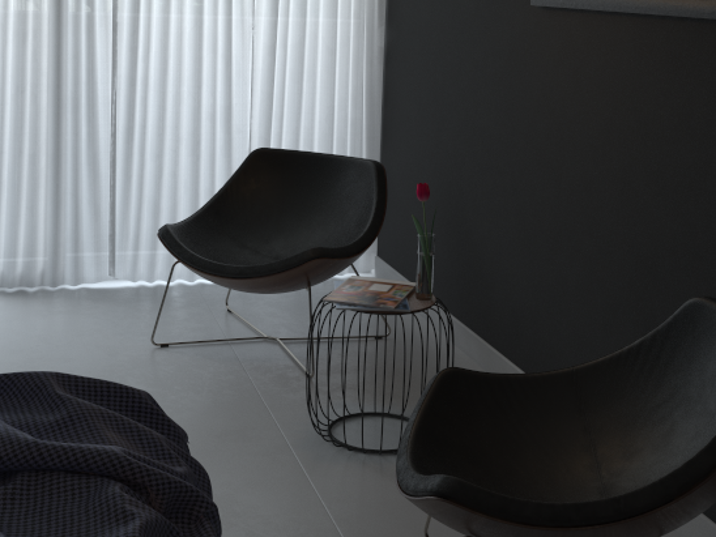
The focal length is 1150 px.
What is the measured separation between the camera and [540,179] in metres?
3.79

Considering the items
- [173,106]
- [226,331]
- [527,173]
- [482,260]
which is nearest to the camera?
[527,173]

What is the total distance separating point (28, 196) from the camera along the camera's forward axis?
5006 millimetres

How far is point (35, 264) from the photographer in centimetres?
506

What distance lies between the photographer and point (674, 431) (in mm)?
2664

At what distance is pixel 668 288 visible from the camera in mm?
3085

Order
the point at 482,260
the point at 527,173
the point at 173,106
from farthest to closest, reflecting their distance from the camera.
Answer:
the point at 173,106 > the point at 482,260 > the point at 527,173

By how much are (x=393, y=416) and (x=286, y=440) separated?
392mm

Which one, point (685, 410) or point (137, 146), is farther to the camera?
point (137, 146)

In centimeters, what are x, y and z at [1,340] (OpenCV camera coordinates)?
(-134, 26, 442)

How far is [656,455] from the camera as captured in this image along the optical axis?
2650 millimetres

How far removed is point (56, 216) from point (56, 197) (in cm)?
8

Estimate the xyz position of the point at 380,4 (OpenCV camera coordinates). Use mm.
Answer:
(105, -1213, 5223)

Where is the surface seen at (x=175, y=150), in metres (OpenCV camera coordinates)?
(-0.81, -0.52, 5.11)

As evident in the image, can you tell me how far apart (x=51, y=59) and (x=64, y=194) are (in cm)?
59

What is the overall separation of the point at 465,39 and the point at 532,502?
97.5 inches

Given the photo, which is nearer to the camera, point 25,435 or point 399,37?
point 25,435

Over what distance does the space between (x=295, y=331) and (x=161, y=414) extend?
7.89 ft

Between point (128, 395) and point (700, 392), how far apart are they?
1278 millimetres

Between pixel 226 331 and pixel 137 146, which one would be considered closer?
pixel 226 331

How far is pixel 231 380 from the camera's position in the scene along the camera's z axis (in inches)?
161

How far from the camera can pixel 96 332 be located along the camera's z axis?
4.56 metres

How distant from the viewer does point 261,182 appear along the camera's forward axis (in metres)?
4.74
